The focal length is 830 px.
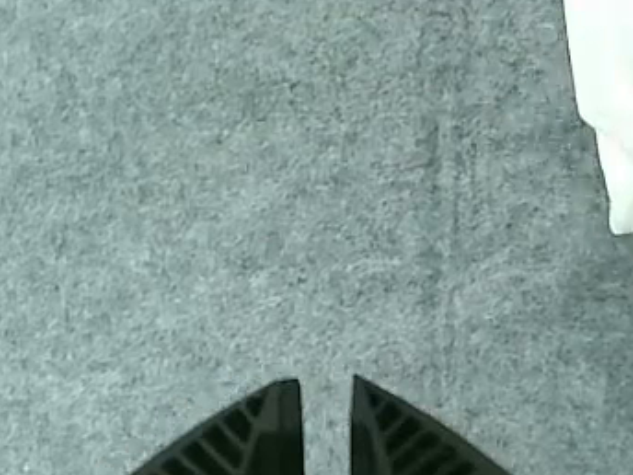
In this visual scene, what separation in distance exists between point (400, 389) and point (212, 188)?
0.097m

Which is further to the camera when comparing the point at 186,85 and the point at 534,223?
the point at 186,85

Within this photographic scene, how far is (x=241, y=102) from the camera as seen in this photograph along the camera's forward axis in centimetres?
29.2

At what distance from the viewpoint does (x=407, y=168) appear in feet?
0.860

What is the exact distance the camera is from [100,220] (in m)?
0.309

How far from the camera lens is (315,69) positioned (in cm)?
28.2

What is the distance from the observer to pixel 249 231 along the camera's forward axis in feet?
0.926

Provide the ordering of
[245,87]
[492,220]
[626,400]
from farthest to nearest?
[245,87] → [492,220] → [626,400]

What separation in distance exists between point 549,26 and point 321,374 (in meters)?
0.128

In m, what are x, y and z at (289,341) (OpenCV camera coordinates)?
(-0.009, 0.034, 0.269)

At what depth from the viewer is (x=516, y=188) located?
0.246 m

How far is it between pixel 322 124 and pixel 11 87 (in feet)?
0.457

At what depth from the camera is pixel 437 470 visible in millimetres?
108

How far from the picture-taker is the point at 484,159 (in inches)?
9.93

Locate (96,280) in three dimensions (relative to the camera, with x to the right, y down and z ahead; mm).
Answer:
(-80, 16, 305)

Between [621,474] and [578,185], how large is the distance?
81 mm

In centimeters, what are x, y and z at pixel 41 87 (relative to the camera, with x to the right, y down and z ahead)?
(-10.7, -5.9, 33.2)

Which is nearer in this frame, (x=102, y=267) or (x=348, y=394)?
(x=348, y=394)

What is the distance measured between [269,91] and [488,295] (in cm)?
10.5

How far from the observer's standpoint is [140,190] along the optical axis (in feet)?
0.996

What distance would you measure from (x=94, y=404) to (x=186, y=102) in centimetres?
11.2

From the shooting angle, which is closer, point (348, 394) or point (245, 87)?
point (348, 394)

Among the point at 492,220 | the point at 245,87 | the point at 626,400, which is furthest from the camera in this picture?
the point at 245,87
